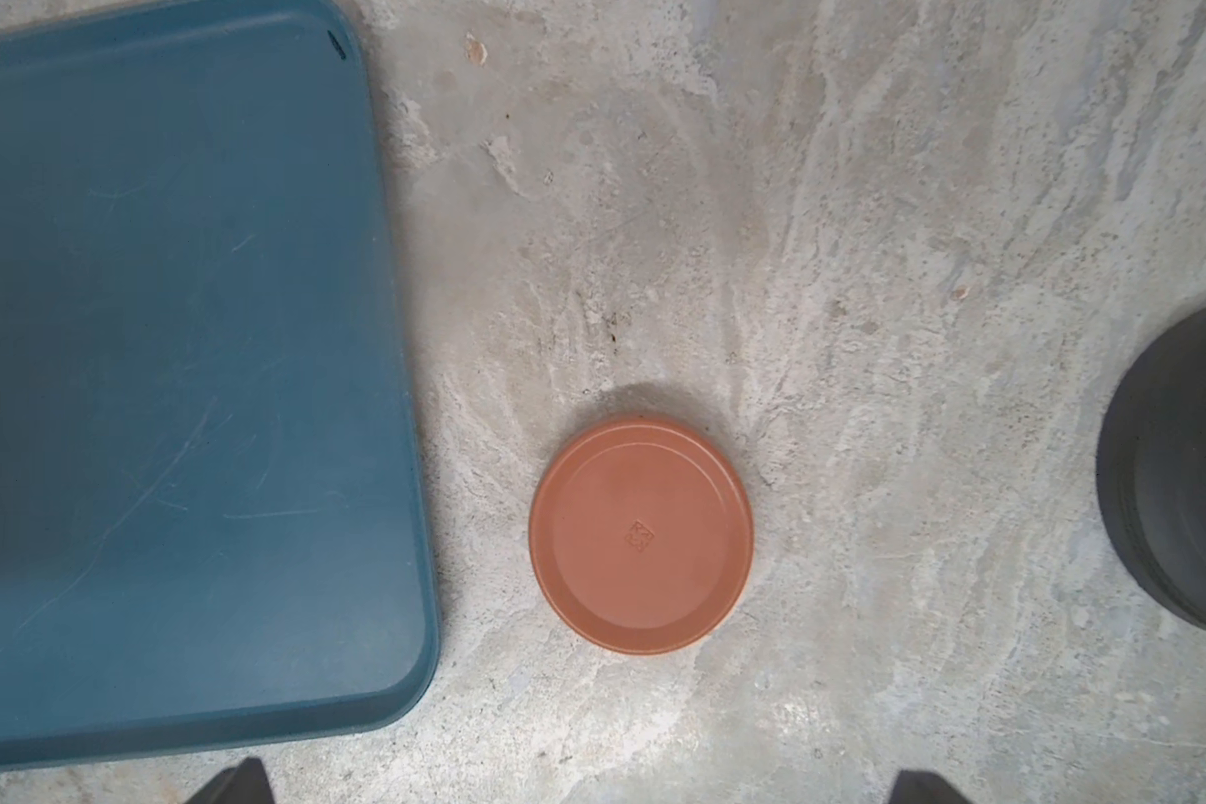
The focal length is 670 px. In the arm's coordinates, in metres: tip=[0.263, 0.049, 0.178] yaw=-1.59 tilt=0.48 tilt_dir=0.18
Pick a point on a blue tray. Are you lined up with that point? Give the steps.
Blue tray: at (21, 294)
Going straight down, the gripper lands at: (623, 569)
Error right in the image: about -0.248 m
Error up in the image: about 0.098 m
Image right, in the arm's axes = (cos(yaw), sin(yaw)) = (cos(-1.59), sin(-1.59)) = (-0.019, -1.000)
Image up, in the arm's axes = (-sin(yaw), cos(yaw)) = (1.000, -0.019)
Move = error right * image right + error up * image up = -0.248 * (-0.019, -1.000) + 0.098 * (1.000, -0.019) = (0.103, 0.246) m
Target = tip + move = (0.263, 0.049) + (0.103, 0.246) = (0.366, 0.295) m
Length of the move = sqrt(0.103^2 + 0.246^2) = 0.267 m
Lined up (within 0.02 m)? 0.267 >= 0.02, so no
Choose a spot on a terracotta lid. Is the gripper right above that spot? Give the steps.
Terracotta lid: at (641, 511)
Going straight down, the gripper lands at: (623, 569)
Error right in the image: about 0.007 m
Error up in the image: about 0.020 m
Image right, in the arm's axes = (cos(yaw), sin(yaw)) = (cos(-1.59), sin(-1.59)) = (-0.019, -1.000)
Image up, in the arm's axes = (-sin(yaw), cos(yaw)) = (1.000, -0.019)
Move = error right * image right + error up * image up = 0.007 * (-0.019, -1.000) + 0.020 * (1.000, -0.019) = (0.020, -0.007) m
Target = tip + move = (0.263, 0.049) + (0.020, -0.007) = (0.283, 0.042) m
Length of the move = sqrt(0.020^2 + (-0.007)^2) = 0.021 m
Lined up (within 0.02 m)? 0.021 >= 0.02, so no
